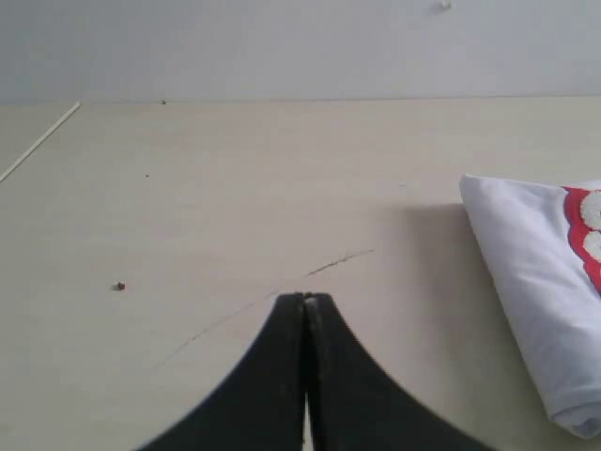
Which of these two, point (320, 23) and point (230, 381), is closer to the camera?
point (230, 381)

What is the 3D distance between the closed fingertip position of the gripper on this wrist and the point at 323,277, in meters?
0.263

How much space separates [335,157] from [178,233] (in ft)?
0.680

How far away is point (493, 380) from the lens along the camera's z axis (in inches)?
11.81

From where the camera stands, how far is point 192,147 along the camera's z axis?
57.8cm

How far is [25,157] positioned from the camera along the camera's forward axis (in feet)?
1.864

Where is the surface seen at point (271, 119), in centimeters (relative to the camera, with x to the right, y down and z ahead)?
(-3.7, -11.7, 63.5)

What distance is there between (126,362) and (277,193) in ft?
0.739

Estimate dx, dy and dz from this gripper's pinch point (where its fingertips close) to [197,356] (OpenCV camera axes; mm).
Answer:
(-72, 73, 202)

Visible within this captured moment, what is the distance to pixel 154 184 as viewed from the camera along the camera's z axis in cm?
50.7

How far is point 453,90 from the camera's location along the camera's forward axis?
66.5 centimetres

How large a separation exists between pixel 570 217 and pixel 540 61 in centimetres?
34.4

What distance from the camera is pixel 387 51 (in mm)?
634

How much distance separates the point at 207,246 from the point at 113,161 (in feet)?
0.698

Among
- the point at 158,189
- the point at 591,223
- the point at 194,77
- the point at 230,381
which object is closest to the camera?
the point at 230,381

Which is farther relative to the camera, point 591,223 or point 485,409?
point 591,223

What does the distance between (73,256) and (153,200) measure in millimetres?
97

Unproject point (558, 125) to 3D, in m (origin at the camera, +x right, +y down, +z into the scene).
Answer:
(0.327, -0.100, 0.588)

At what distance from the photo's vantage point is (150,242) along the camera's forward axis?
0.425 meters

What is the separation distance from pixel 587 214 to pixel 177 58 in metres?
0.529

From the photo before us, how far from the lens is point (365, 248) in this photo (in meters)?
0.407

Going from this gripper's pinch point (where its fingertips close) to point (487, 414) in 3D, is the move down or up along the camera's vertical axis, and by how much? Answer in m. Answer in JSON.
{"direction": "down", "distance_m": 0.095}

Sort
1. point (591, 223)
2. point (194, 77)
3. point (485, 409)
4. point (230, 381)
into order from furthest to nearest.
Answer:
point (194, 77)
point (591, 223)
point (485, 409)
point (230, 381)

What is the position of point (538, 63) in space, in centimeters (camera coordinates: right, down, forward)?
(32.8, -19.3, 63.9)

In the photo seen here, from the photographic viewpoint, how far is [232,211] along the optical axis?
461 millimetres

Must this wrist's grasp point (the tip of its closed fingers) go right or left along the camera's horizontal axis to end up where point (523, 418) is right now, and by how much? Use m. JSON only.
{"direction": "right", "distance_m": 0.132}

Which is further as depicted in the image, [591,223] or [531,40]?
[531,40]
